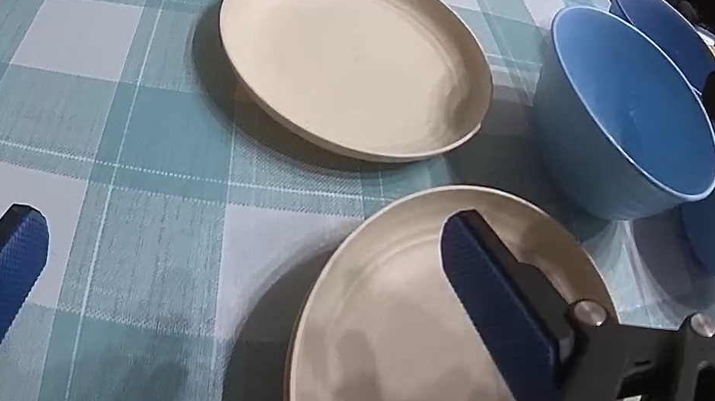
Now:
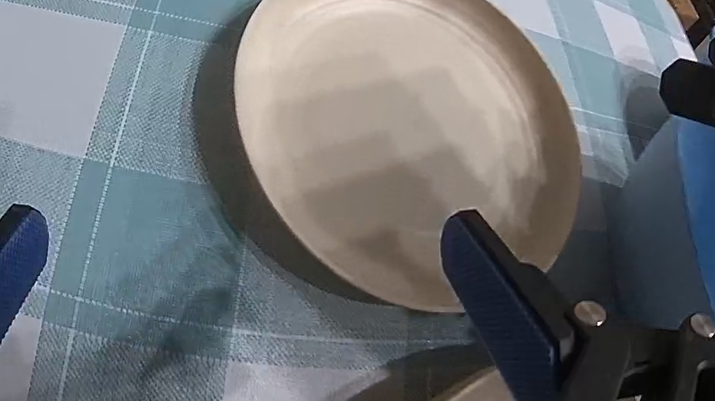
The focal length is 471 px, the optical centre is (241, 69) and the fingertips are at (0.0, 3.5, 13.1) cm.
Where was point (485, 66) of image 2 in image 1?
[410, 26]
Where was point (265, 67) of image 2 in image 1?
[241, 24]
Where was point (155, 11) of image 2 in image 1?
out of view
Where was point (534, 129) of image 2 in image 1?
[454, 66]
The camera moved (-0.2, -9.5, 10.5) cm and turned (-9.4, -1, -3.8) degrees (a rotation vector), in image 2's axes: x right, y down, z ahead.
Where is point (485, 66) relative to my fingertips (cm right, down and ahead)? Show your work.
In image 1: (410, 26)
Lens distortion: significant, but it mostly cancels in the depth
Without the rotation = (410, 26) rotated by (9.4, 1, 3.8) degrees = (429, -42)
Shift in y = -42 - 66 = -108 px
Pixels from centre = -42 - 69 = -111 px
Depth = (focal length × move down - pixels from centre × move ahead) / shift = (471 × (-9.5) - (-111) × 10.5) / (-108) = (-4474.5 - (-1165.5)) / (-108) = -3309 / (-108) = 30.6 cm
Right of the camera ≈ 17.6 cm
Down from the camera ≈ -0.2 cm
From the fingertips = (right, down, depth) - fingertips = (17.6, -0.2, 30.6) - (0.0, 3.5, 13.1) = (17.6, -3.7, 17.5) cm
Is that point where the fingertips would close? no
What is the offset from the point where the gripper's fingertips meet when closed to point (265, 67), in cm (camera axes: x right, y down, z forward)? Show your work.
In image 1: (241, 24)
Lens distortion: small
Without the rotation = (241, 24) rotated by (9.4, 1, 3.8) degrees = (255, -56)
Shift in y = -56 - 67 = -123 px
Pixels from centre = -56 - 69 = -125 px
Depth = (focal length × move down - pixels from centre × move ahead) / shift = (471 × (-9.5) - (-125) × 10.5) / (-123) = (-4474.5 - (-1312.5)) / (-123) = -3162 / (-123) = 25.7 cm
Right of the camera = (x - centre x) × depth / focal length = (265 - 241) × 25.7 / 471 = 1.3 cm
Down from the camera = (y - centre y) × depth / focal length = (67 - 69) × 25.7 / 471 = -0.1 cm
From the fingertips = (right, down, depth) - fingertips = (1.3, -0.1, 25.7) - (0.0, 3.5, 13.1) = (1.3, -3.6, 12.6) cm
Is that point where the fingertips would close? no
